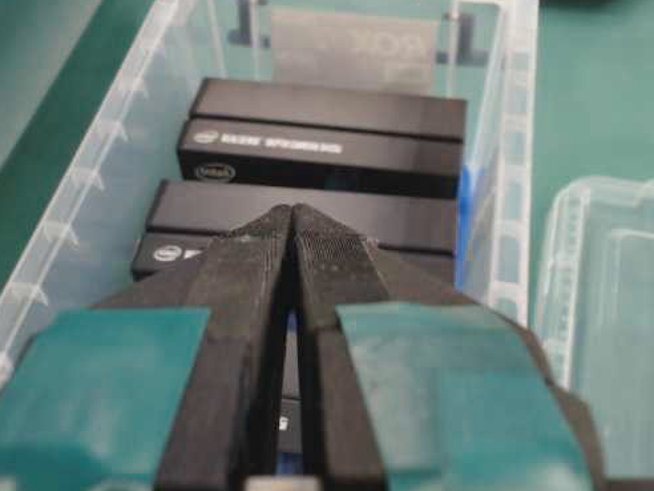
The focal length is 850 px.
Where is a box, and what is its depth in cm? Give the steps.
Location: (219, 151)
Edges: (178, 148), (460, 167)
Size in the image = √((460 − 178)² + (167 − 148)²) = 283 px
Real size ≈ 13.7 cm
Distance from the camera = focal length × real size / size in the image = 850 × 13.7 / 283 = 41.1 cm
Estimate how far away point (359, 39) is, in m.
0.466
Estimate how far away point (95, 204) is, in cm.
35.9
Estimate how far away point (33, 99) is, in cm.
60.7
